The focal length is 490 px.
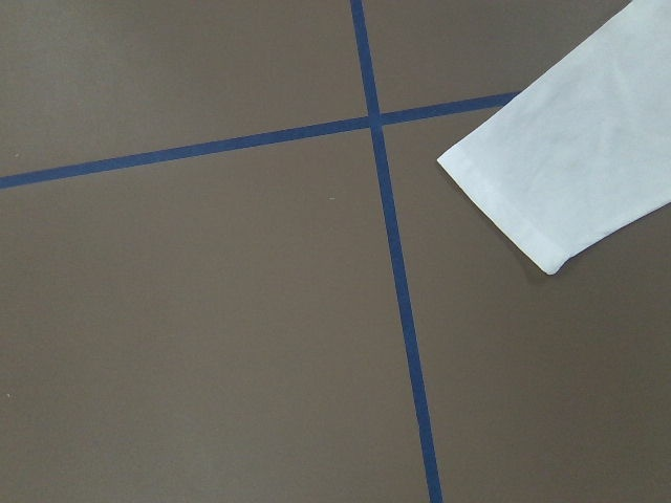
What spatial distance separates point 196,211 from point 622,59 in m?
0.376

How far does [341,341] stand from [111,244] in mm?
210

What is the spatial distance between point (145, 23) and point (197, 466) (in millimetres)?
379

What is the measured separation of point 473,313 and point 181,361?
24.2 centimetres

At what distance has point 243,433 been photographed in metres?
0.397

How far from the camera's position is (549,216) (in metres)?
0.397

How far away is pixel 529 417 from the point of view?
15.27 inches

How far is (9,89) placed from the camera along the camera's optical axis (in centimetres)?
42.5

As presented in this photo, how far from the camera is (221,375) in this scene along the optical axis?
40.1cm

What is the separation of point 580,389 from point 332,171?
0.265 meters

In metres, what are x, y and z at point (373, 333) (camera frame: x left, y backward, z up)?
(-0.031, -0.398, -0.065)

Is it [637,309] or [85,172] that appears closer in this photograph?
[637,309]

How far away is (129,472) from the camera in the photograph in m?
0.400

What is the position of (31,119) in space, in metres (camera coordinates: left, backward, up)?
(0.264, -0.422, 0.117)

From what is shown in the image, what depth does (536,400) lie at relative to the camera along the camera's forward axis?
388mm

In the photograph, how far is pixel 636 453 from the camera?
38.2cm

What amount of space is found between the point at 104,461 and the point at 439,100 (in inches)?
16.10

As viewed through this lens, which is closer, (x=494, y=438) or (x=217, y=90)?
(x=494, y=438)

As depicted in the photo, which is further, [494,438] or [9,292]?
[9,292]

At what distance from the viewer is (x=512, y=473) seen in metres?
0.385

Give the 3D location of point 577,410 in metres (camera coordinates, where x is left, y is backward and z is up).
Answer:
(-0.191, -0.386, -0.124)
